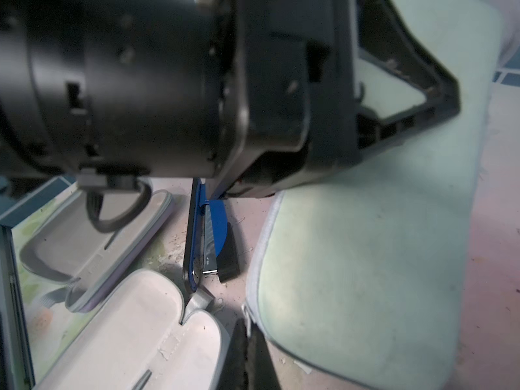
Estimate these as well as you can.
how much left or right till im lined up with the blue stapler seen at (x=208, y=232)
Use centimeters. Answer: About 4.4 cm left.
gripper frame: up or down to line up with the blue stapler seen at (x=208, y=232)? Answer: Move the gripper down.
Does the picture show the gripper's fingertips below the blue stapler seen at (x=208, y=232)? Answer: Yes.
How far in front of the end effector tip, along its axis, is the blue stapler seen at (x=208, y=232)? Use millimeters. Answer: Close to 166 mm.
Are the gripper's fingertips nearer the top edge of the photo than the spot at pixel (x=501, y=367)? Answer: Yes.
